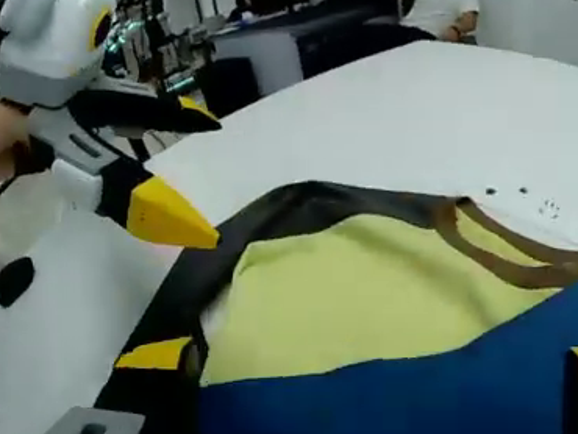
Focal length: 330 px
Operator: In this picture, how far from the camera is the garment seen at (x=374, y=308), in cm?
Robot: 21.0 cm
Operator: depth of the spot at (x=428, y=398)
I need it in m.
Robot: 0.147 m
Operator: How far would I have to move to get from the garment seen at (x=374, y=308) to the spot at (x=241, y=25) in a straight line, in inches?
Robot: 105.0 in
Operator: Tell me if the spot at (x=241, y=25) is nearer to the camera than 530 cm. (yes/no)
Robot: Yes
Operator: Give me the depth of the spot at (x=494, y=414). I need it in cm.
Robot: 12.5 cm
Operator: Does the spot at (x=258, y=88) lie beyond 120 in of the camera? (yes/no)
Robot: No
